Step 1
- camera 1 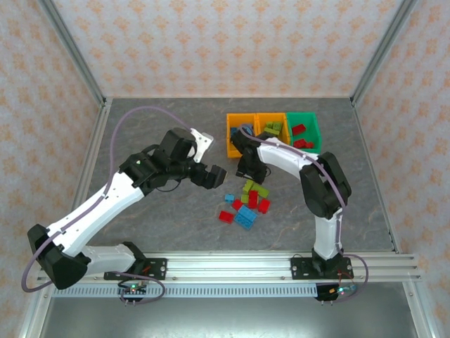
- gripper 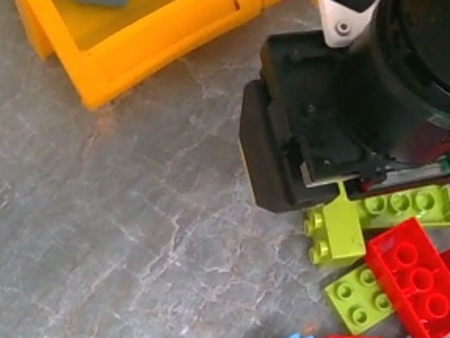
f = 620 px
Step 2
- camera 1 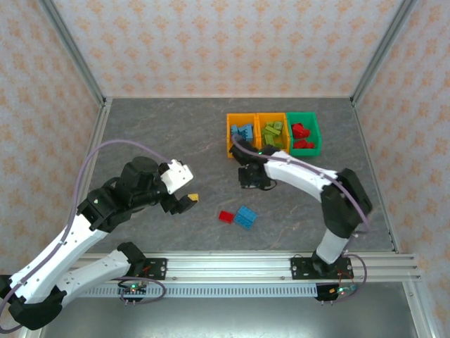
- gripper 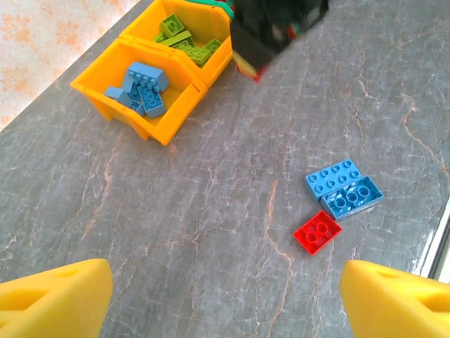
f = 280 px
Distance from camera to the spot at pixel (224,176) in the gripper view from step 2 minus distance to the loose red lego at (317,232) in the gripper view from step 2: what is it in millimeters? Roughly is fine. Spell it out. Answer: Seventy-eight millimetres.
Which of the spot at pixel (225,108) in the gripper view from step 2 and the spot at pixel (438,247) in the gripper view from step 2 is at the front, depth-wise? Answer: The spot at pixel (438,247) in the gripper view from step 2.
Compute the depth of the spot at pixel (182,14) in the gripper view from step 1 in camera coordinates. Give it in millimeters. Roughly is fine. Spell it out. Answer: Three hundred fifty-one millimetres.
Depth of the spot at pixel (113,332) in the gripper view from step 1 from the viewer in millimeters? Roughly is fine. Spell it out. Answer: Three hundred twenty-four millimetres.
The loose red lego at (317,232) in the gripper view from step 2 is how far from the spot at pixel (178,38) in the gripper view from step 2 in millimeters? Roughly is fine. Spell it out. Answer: Four hundred fourteen millimetres.
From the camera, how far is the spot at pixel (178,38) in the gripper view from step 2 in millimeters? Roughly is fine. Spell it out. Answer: Five hundred ten millimetres.
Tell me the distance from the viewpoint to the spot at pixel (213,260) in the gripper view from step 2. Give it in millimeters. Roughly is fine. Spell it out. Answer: Three hundred forty-eight millimetres.
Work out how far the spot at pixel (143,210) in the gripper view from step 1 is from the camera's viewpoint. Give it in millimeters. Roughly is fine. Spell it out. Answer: Three hundred fifty-one millimetres.
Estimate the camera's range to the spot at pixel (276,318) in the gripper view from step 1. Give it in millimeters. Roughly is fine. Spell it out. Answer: Three hundred thirty-six millimetres.
